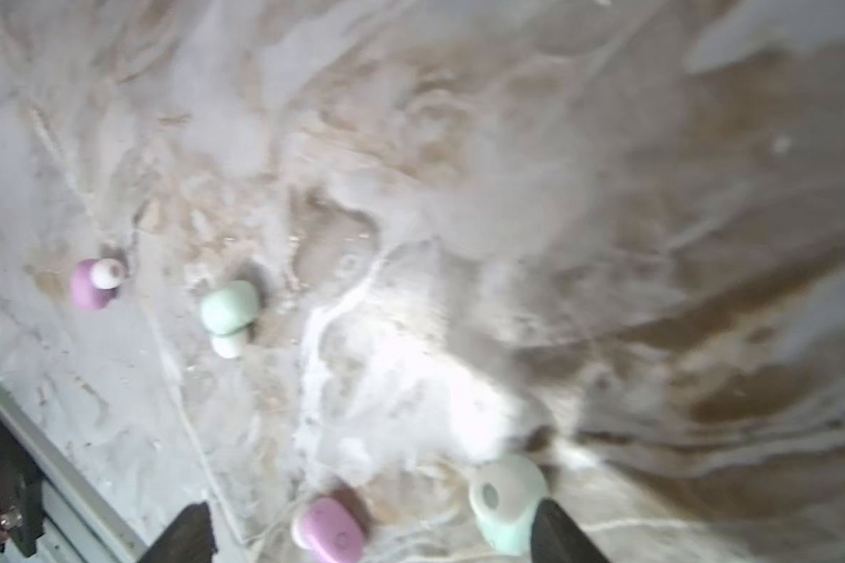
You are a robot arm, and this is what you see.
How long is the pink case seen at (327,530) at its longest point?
Roughly 2.1 centimeters at its longest.

